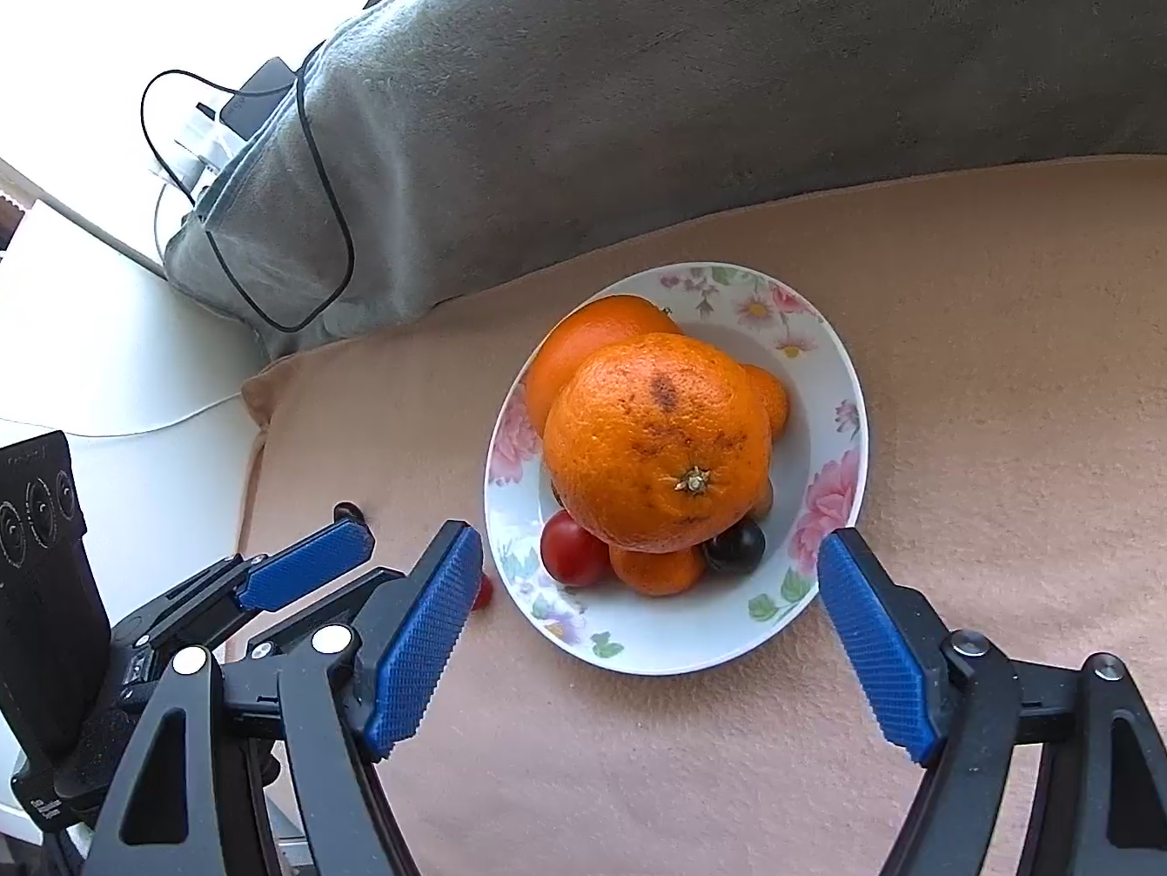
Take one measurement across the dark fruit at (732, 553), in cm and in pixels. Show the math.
True span ~ 2.5 cm
Endpoints: (707, 569), (764, 534)
Apparent span = sqrt((764 - 707)**2 + (569 - 534)**2) = 67 px
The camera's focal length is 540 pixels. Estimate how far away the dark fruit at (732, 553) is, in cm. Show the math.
Distance = focal length * true span / apparent span = 540 * 2.5 / 67 = 20.1 cm
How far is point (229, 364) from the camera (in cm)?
46.1
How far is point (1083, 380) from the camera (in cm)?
16.1
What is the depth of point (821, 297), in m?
0.233
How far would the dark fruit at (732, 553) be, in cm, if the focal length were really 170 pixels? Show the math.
Distance = focal length * true span / apparent span = 170 * 2.5 / 67 = 6.3 cm
